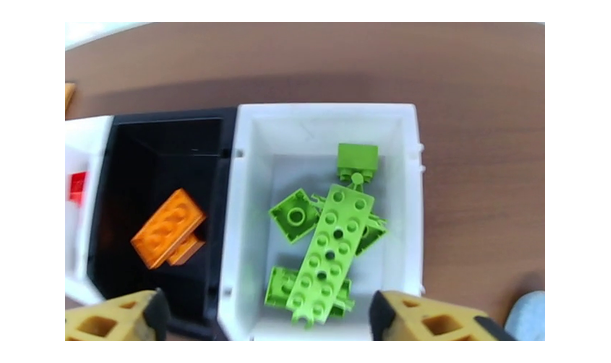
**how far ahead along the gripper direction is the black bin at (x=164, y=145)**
18.7 centimeters.

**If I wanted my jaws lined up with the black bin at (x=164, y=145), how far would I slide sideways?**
Left 10.6 centimeters.

